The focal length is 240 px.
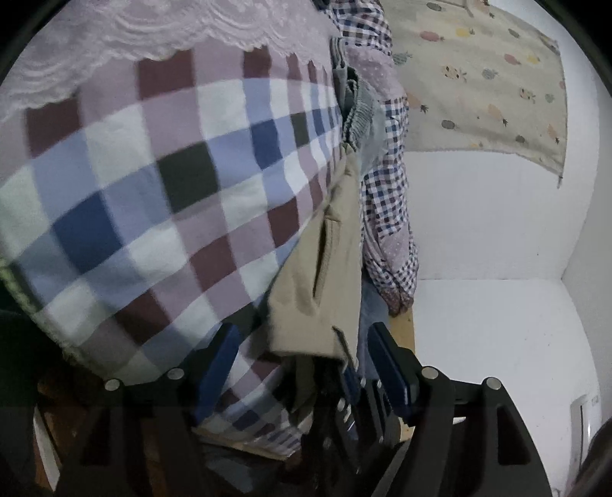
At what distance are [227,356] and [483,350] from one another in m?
1.708

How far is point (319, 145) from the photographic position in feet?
0.605

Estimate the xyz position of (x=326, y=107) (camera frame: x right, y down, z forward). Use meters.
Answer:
(0.025, -0.156, 0.196)

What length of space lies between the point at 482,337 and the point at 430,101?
4.936 feet

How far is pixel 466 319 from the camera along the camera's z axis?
1311mm

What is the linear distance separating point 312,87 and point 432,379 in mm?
211

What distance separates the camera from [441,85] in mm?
819

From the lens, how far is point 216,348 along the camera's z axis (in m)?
0.087

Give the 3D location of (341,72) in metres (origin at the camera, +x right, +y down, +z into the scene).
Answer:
(0.071, -0.340, 0.312)

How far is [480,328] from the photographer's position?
1225 millimetres

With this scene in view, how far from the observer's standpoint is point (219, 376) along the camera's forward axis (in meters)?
0.083

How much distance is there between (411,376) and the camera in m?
0.072

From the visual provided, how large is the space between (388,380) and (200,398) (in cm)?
7.2

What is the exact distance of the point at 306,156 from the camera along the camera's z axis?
0.162m

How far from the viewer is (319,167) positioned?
0.612 ft

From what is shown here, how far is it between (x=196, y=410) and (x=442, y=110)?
146.8cm

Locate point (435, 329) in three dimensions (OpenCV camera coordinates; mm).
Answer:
(904, 442, 1361)
